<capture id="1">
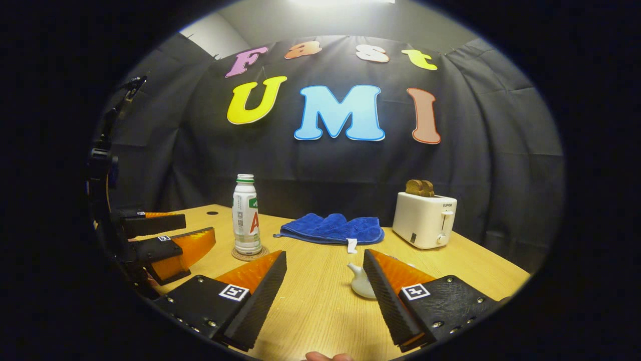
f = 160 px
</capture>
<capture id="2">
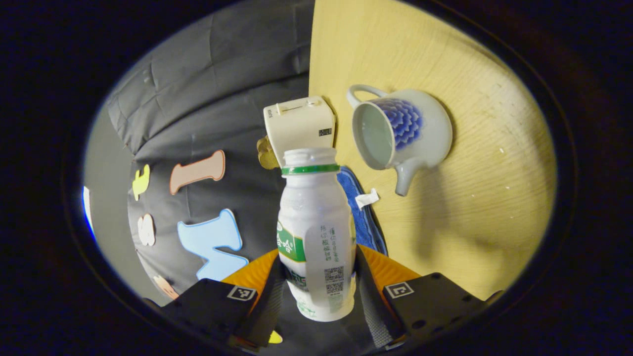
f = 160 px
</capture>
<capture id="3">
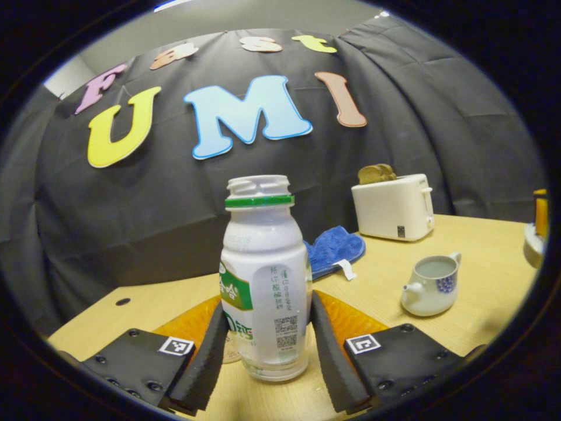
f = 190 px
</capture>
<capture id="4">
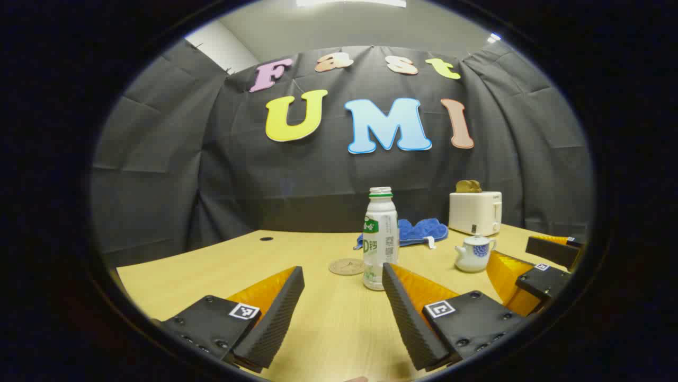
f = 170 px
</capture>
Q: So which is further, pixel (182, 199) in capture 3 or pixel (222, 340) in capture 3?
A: Pixel (182, 199) in capture 3.
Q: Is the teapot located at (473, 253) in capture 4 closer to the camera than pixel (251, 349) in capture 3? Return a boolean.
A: False
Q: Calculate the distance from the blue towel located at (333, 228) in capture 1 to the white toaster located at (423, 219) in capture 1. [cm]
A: 26.5 cm.
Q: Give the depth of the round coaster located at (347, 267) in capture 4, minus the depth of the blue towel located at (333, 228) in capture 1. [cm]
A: -7.6 cm.
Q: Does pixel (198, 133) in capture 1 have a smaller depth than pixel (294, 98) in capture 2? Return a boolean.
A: False
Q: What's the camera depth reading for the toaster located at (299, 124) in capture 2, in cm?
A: 32.1 cm.
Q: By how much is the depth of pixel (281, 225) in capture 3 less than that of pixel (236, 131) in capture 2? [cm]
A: 41.6 cm.
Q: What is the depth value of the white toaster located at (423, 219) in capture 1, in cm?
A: 36.0 cm.
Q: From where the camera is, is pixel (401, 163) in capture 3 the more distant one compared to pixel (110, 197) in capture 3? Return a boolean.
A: True
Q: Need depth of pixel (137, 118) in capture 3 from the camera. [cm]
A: 42.7 cm.
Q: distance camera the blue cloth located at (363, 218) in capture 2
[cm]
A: 28.7 cm.
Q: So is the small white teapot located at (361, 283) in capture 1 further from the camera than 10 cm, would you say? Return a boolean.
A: True
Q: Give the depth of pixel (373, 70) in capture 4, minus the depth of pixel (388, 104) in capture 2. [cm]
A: 62.4 cm.
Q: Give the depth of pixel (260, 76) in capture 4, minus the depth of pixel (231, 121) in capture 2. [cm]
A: 30.7 cm.
